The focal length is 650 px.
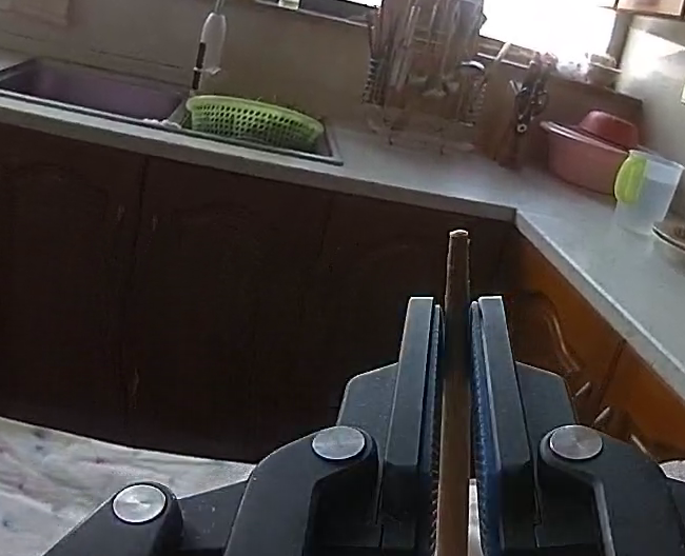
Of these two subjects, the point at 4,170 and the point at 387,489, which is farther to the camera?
the point at 4,170

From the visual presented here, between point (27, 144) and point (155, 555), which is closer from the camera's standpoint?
point (155, 555)

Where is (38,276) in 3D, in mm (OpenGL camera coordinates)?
(-538, -18, -1116)

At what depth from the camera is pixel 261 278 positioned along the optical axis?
1155 millimetres

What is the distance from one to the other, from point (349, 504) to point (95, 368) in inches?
47.58

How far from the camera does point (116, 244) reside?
1110 mm

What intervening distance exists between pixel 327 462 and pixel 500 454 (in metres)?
0.023

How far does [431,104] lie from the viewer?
5.226 feet

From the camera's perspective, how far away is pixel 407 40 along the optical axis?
5.023 feet

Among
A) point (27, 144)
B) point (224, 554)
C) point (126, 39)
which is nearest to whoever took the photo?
point (224, 554)

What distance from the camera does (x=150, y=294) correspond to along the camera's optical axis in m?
1.147

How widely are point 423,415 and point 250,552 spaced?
0.116 ft

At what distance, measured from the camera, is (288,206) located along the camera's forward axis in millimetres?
1114

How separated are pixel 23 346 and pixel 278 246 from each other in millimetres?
529

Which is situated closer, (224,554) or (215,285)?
(224,554)

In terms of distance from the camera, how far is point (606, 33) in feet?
5.795

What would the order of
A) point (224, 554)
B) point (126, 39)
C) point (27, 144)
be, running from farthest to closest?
point (126, 39)
point (27, 144)
point (224, 554)

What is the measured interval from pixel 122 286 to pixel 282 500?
1124 millimetres

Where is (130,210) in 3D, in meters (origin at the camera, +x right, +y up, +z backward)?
(-0.356, 0.102, -1.091)

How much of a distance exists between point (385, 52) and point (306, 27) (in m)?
0.200

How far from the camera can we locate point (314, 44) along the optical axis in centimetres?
155.3

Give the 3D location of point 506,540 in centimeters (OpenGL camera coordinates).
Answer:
(1.8, -3.2, -7.6)

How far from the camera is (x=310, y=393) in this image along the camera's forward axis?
1.257 m
